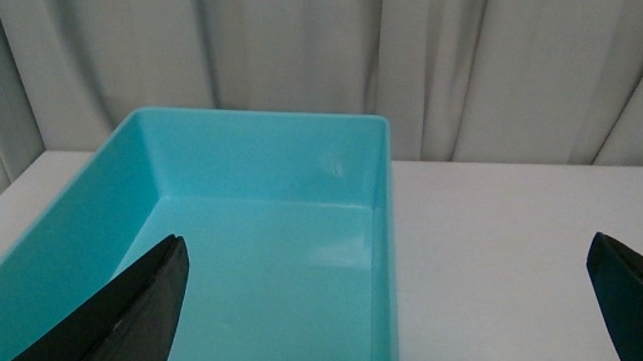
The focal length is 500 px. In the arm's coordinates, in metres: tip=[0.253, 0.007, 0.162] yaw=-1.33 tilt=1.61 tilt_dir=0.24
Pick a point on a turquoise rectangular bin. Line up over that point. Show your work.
Turquoise rectangular bin: at (275, 196)
Where the gripper would land: below the picture
Gap right in the picture ≈ -0.063 m
Gap up in the picture ≈ 0.337 m
Picture right, in the arm's axes = (cos(yaw), sin(yaw)) = (cos(-1.33), sin(-1.33)) = (0.238, -0.971)
Picture up, in the arm's axes = (-sin(yaw), cos(yaw)) = (0.971, 0.238)
Move = gap right × picture right + gap up × picture up = -0.063 × (0.238, -0.971) + 0.337 × (0.971, 0.238) = (0.312, 0.141) m
New position = tip + move = (0.253, 0.007) + (0.312, 0.141) = (0.565, 0.148) m
Distance to move = √(0.312² + 0.141²) = 0.342 m
Lined up to begin with (within 0.02 m)? 0.342 ≥ 0.02, so no
